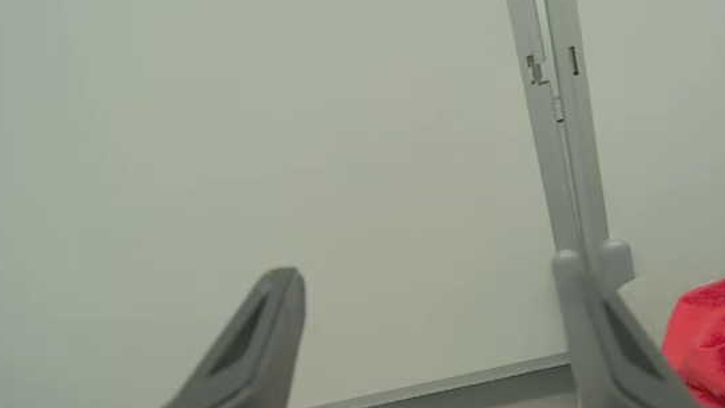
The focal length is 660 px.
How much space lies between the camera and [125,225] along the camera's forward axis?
35.82 inches

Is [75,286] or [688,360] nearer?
[688,360]

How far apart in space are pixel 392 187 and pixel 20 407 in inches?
26.27

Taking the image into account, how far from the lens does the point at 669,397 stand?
81 millimetres

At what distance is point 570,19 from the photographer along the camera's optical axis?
2.567ft

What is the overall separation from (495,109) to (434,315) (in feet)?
0.978

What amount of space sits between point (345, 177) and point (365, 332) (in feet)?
0.752

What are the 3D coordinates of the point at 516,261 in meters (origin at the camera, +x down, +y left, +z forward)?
(0.079, -0.211, 0.879)

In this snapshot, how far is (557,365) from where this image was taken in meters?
1.006

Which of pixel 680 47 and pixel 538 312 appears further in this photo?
pixel 538 312

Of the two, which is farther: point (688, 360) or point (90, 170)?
point (90, 170)

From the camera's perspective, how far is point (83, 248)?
924 mm

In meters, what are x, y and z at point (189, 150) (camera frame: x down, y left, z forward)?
(-0.068, 0.224, 0.872)

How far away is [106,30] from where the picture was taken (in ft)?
2.740

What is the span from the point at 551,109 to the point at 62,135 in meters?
0.632

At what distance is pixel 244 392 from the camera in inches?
3.41

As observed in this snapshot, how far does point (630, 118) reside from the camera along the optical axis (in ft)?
2.645

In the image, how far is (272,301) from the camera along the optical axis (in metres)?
0.101

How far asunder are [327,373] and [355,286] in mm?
146

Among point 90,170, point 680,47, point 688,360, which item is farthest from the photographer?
point 90,170

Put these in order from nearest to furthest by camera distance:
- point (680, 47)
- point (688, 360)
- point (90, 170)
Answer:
point (688, 360) → point (680, 47) → point (90, 170)

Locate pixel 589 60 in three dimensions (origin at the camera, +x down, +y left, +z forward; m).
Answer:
(-0.175, -0.278, 0.792)

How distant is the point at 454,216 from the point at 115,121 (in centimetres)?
45.5
